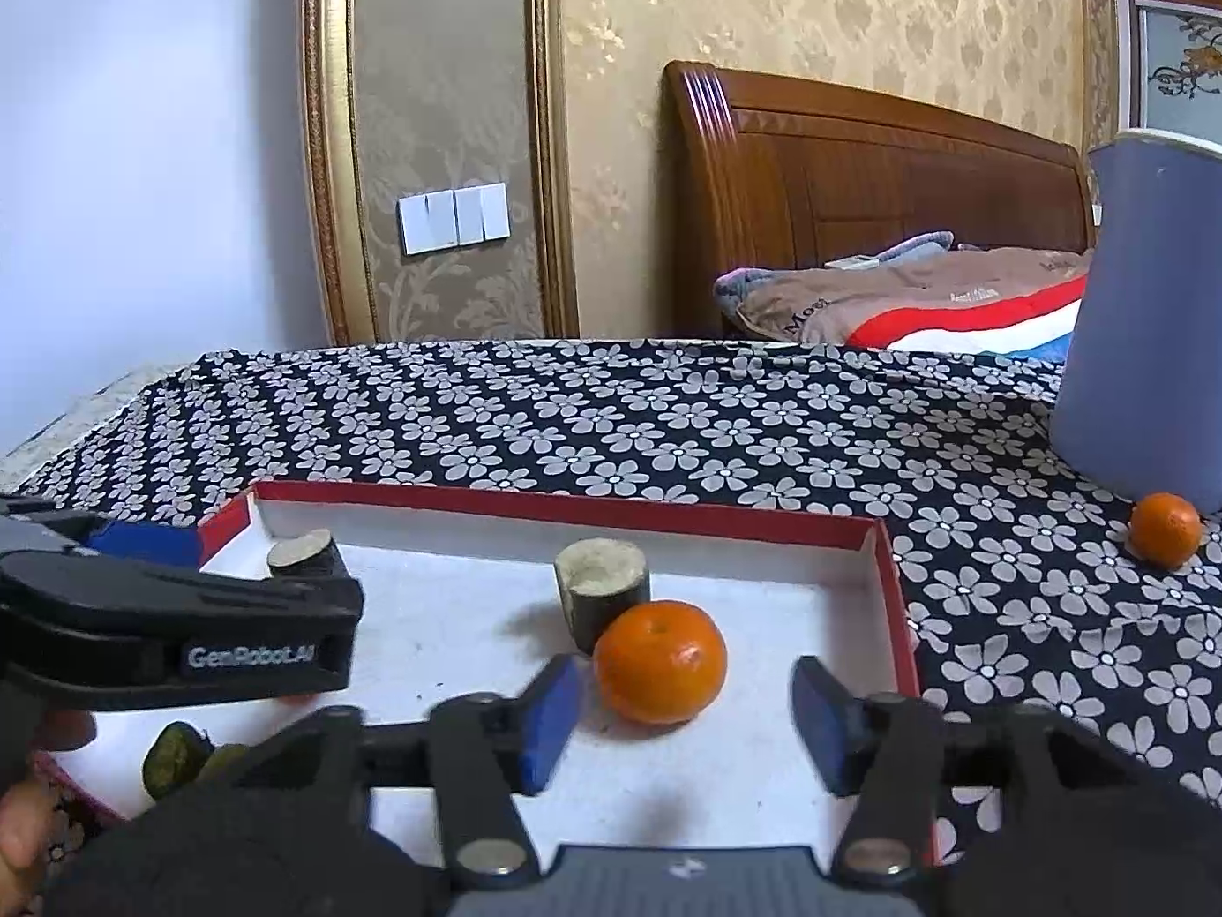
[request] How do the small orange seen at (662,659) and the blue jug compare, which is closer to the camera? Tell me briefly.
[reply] The small orange, it seems.
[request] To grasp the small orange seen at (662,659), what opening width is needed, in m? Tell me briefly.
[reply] I'd estimate 0.044 m.
